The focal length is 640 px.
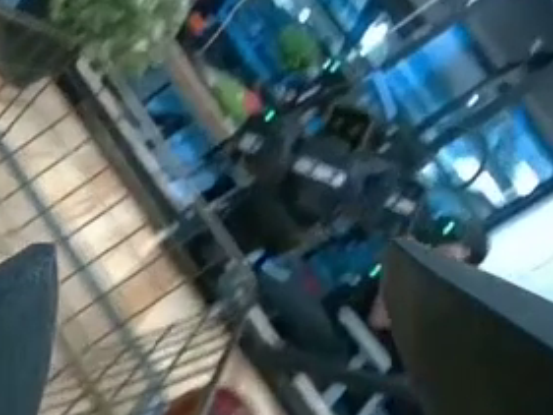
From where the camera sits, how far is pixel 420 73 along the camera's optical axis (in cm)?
424.1

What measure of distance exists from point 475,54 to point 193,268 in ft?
12.69

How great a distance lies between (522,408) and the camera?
0.08 metres

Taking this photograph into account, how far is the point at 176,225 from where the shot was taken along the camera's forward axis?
0.77 m

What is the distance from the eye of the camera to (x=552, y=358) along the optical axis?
0.07m

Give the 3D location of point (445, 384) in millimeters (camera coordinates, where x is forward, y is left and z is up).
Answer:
(94, -22, -24)

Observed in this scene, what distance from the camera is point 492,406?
8.5 cm

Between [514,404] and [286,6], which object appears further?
[286,6]

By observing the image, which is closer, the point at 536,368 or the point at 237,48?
the point at 536,368

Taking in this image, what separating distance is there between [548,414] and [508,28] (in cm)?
454.9

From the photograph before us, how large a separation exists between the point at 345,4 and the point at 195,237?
12.148 ft

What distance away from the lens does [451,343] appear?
93 mm

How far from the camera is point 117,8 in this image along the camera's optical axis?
1.834 feet

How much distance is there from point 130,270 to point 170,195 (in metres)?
0.21

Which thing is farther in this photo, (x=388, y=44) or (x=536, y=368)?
(x=388, y=44)

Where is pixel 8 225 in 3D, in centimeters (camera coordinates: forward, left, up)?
(43.1, 19.0, -1.3)

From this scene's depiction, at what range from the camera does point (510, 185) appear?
14.538 ft

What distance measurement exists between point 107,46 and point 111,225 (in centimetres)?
17.1

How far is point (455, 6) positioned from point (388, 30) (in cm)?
43.1

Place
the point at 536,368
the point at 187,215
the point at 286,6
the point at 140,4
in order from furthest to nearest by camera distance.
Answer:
the point at 286,6, the point at 187,215, the point at 140,4, the point at 536,368

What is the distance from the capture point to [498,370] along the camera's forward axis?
8.3 cm

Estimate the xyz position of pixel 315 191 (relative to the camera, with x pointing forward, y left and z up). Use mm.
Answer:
(609, -34, 15)

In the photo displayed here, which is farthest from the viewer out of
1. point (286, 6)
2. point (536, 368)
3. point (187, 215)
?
point (286, 6)
